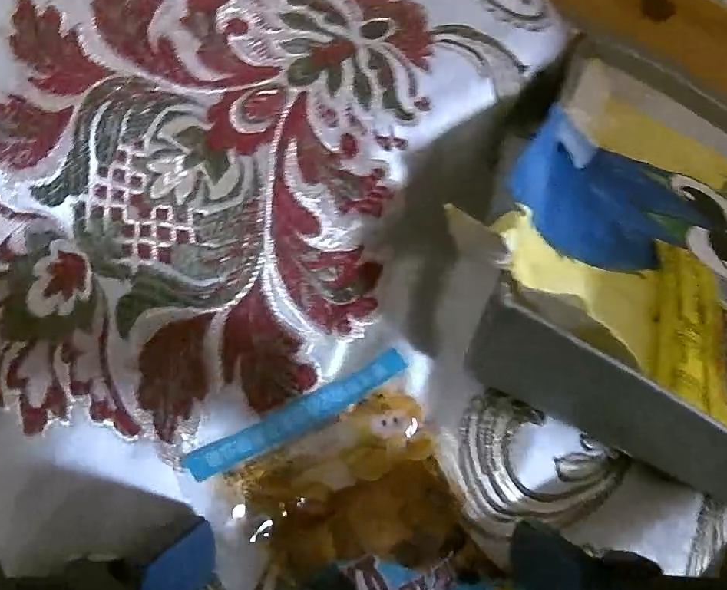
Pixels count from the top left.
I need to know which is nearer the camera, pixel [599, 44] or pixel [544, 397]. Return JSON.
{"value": "pixel [544, 397]"}
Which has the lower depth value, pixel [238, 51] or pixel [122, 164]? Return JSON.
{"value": "pixel [122, 164]"}
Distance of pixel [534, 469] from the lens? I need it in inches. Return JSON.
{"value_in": 6.6}
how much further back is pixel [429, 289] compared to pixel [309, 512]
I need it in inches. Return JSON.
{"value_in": 1.5}
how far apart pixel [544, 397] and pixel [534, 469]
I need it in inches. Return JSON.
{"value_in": 1.0}
